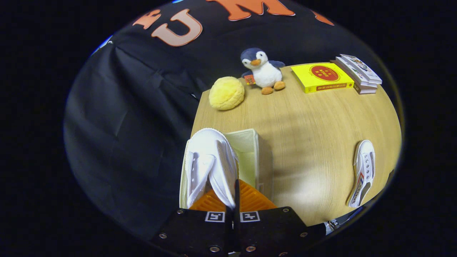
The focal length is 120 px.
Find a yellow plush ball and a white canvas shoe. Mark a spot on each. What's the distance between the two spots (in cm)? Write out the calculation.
Yellow plush ball: pixel (226, 93), depth ≈ 43.3 cm
White canvas shoe: pixel (209, 162), depth ≈ 12.2 cm
Difference in the image plane ≈ 21.4 cm
Depth difference = 43.3 - 12.2 = 31.1 cm
Distance = sqrt(difference in the image plane^2 + depth difference^2) = sqrt(21.4^2 + 31.1^2) = 37.8 cm
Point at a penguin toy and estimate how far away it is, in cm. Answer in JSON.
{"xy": [263, 70], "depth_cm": 38.1}
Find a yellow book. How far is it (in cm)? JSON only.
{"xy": [321, 76], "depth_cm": 31.8}
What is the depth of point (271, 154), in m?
0.35
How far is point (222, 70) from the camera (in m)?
0.70
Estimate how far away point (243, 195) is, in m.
0.10
